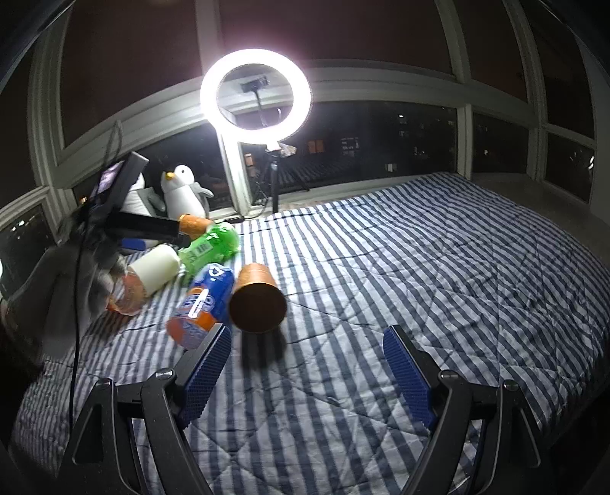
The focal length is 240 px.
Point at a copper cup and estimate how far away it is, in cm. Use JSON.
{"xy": [257, 305], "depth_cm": 28.2}
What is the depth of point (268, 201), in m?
0.684
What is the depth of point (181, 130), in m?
0.551
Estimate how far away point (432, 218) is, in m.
0.475
